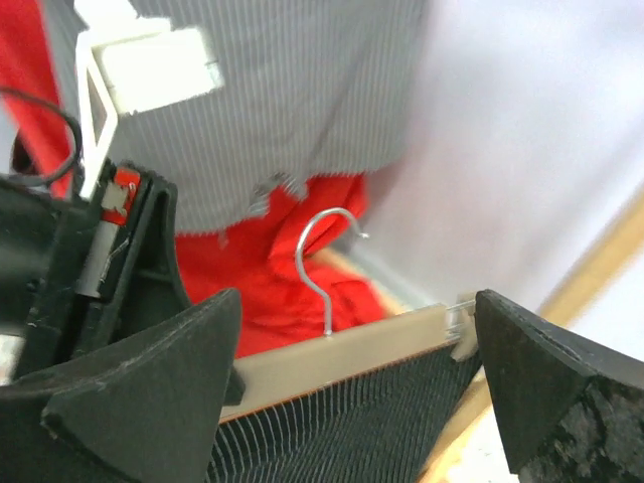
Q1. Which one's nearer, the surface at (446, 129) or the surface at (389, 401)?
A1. The surface at (389, 401) is closer to the camera.

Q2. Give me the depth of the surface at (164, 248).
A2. 180 millimeters from the camera.

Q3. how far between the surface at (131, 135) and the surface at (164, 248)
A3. They're about 178 millimeters apart.

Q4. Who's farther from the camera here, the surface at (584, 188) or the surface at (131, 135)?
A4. The surface at (584, 188).

